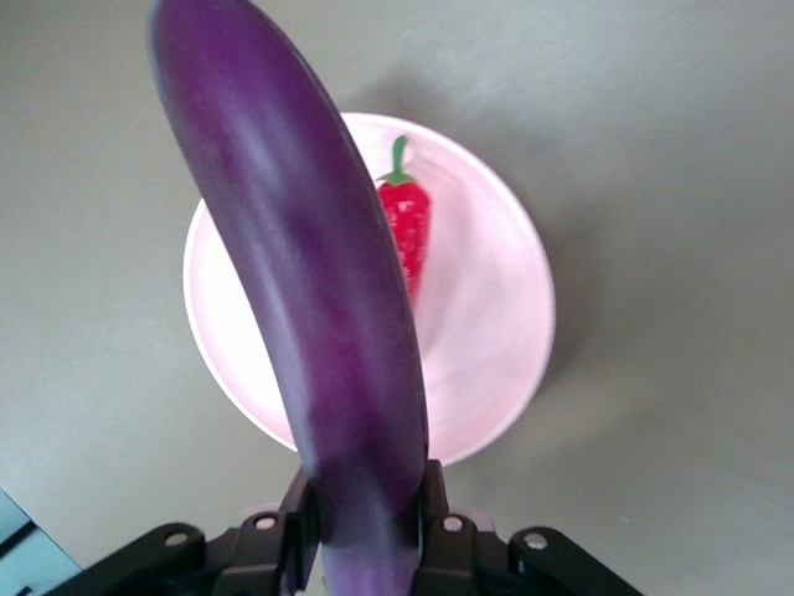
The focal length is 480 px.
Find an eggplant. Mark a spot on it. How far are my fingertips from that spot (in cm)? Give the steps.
Where the fingertips would meet: pixel (370, 485), depth: about 16.4 cm
Eggplant: pixel (285, 185), depth: about 9.7 cm
Ahead = object depth - fingertip depth = 9.7 - 16.4 = -6.7 cm
Right of the fingertips: about -1.3 cm
Down from the fingertips: about -8.6 cm
Distance = sqrt(ahead^2 + right^2 + down^2) = sqrt((-6.7)^2 + (-1.3)^2 + (-8.6)^2) = 11.0 cm
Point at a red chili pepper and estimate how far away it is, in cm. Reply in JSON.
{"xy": [406, 201], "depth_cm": 22.8}
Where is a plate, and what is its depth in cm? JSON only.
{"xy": [484, 311], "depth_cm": 25.3}
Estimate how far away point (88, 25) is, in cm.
25.4
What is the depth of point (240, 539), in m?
0.111
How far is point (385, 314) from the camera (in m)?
0.113
